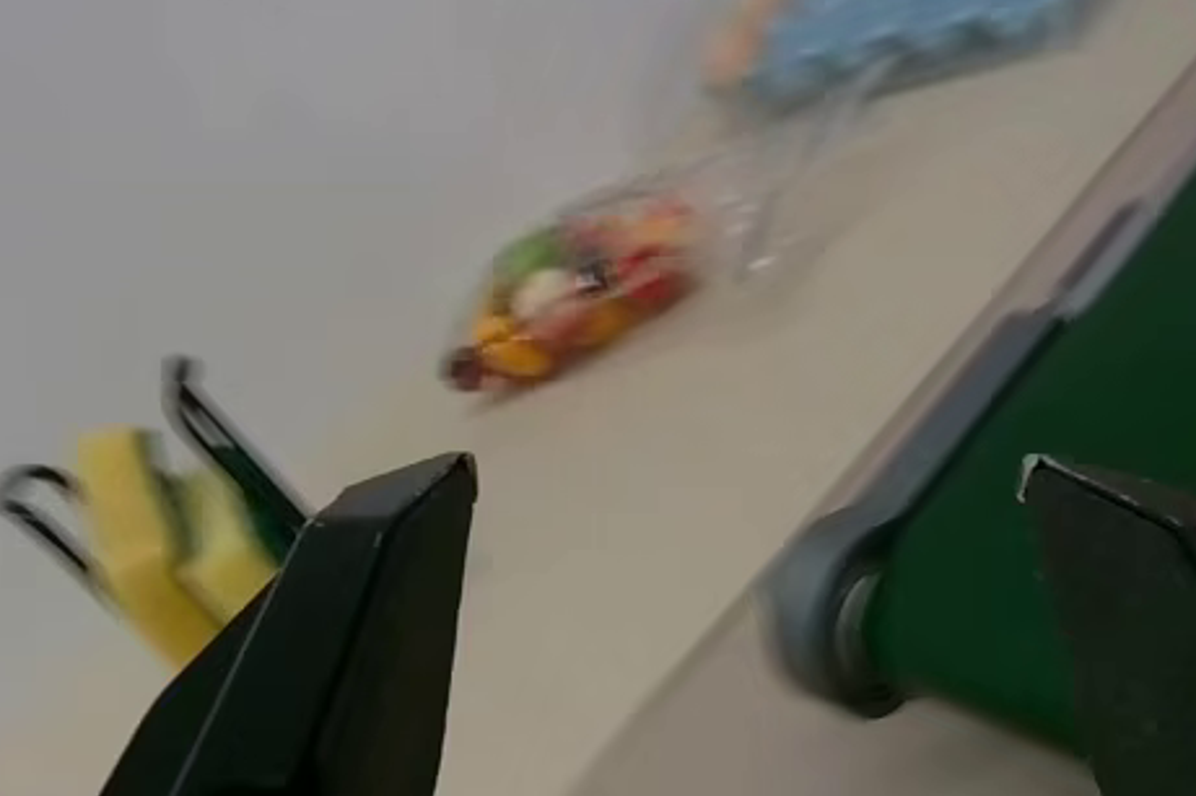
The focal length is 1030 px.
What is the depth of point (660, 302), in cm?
50.9
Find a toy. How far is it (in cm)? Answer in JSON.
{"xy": [587, 278], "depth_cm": 49.6}
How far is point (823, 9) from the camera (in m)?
0.595
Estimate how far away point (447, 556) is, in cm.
9.2
